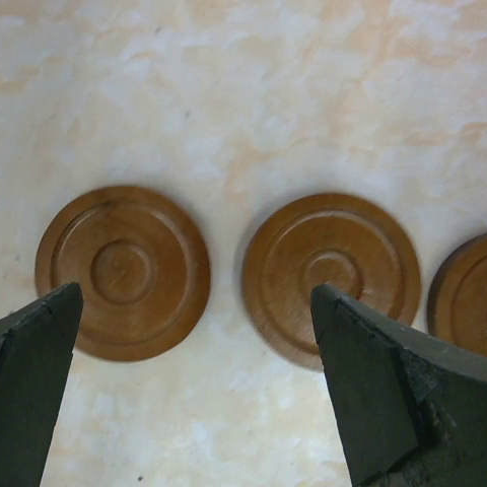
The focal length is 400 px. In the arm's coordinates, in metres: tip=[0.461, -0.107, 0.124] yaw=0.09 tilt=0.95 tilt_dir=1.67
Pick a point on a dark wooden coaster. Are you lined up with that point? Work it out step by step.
Dark wooden coaster: at (471, 291)
Going straight down, the gripper lands at: (200, 287)
Offset right in the picture ≈ 0.166 m
Offset up in the picture ≈ -0.003 m
Picture right, in the arm's axes = (cos(yaw), sin(yaw)) = (cos(0.09), sin(0.09)) = (0.996, 0.090)
Picture up, in the arm's axes = (-sin(yaw), cos(yaw)) = (-0.090, 0.996)
Move = offset right · picture right + offset up · picture up = 0.166 · (0.996, 0.090) + (-0.003) · (-0.090, 0.996) = (0.166, 0.012) m
Target = tip + move = (0.461, -0.107) + (0.166, 0.012) = (0.627, -0.095) m
Length of the move = √(0.166² + 0.012²) = 0.166 m
Lined up (within 0.02 m)? 0.166 ≥ 0.02, so no
